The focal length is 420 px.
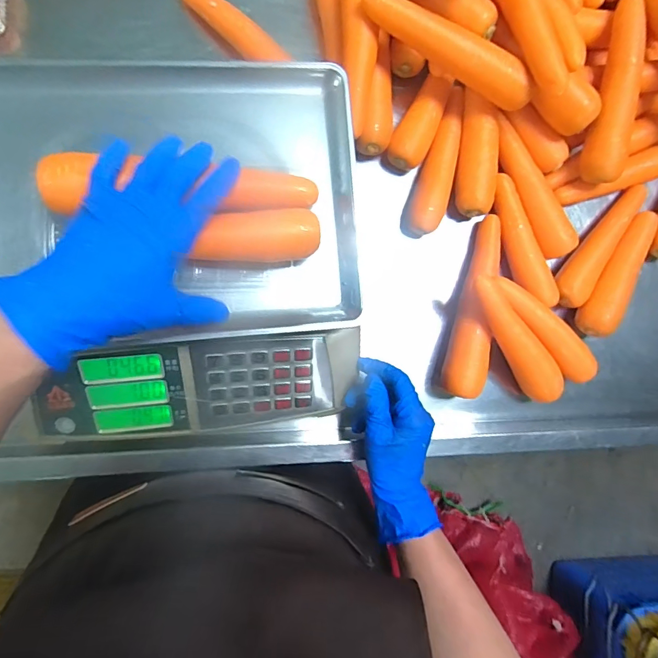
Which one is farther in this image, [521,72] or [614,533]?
[614,533]

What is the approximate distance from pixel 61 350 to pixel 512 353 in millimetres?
431

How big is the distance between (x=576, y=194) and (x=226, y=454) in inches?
20.82

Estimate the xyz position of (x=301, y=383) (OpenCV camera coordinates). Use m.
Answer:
(-0.029, 0.054, 0.426)

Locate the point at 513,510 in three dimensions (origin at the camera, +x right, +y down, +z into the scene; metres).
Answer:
(0.613, 0.598, 1.446)

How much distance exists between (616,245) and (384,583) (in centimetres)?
50.2

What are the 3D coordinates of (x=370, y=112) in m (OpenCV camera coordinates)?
(0.046, -0.247, 0.463)

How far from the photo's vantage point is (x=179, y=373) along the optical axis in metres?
0.400

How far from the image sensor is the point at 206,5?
1.508 feet

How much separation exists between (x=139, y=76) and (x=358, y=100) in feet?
0.733

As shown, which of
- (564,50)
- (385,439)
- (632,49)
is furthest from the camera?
(632,49)

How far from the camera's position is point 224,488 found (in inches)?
14.91

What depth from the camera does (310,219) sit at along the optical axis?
34.0 cm

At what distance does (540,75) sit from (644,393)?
1.440 feet

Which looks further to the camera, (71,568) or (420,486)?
(420,486)

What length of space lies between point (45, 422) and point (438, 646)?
40.2 cm

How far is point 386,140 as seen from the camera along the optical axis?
0.482m

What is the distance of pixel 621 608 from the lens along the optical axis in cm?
117.7

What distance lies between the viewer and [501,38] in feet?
1.517

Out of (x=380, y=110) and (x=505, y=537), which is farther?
(x=505, y=537)

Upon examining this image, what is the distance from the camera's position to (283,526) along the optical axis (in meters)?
0.340

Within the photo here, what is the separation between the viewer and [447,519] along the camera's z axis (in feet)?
4.333

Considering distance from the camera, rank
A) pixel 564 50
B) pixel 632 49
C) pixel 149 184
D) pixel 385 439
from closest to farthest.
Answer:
pixel 149 184 → pixel 385 439 → pixel 564 50 → pixel 632 49
